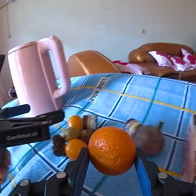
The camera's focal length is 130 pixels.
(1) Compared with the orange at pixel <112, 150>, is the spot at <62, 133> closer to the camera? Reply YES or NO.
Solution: NO
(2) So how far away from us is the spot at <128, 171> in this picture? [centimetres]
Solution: 15.7 centimetres
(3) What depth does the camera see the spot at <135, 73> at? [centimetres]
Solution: 133.8 centimetres
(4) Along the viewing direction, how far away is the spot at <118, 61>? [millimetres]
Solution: 1847 millimetres
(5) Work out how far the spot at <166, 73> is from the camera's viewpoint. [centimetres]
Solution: 169.8 centimetres
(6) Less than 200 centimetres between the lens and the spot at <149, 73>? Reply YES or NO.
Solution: YES
